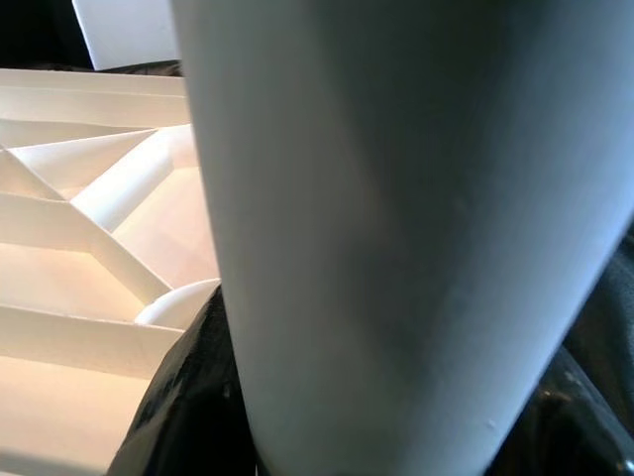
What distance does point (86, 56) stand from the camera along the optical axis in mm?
508

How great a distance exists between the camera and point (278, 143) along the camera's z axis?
0.150ft

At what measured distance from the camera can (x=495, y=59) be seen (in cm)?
3.8

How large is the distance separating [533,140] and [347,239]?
0.074 ft

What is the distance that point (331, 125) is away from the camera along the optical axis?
43 millimetres

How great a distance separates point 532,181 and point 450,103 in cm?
1.3

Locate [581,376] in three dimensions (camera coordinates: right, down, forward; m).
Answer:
(0.041, 0.022, 0.061)

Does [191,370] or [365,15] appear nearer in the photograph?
[365,15]

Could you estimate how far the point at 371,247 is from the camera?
48 mm

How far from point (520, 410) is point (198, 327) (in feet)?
0.170

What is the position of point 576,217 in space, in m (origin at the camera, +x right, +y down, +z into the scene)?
(0.031, -0.002, 0.048)

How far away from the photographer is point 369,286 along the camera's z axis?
5.0 cm

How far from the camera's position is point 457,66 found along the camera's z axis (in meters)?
0.038

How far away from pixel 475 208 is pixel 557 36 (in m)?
0.018

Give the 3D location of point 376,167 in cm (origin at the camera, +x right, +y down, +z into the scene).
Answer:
(0.6, -0.7, 4.3)

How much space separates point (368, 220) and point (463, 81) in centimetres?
1.7

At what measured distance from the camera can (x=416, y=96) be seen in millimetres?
40

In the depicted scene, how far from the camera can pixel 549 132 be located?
41 millimetres
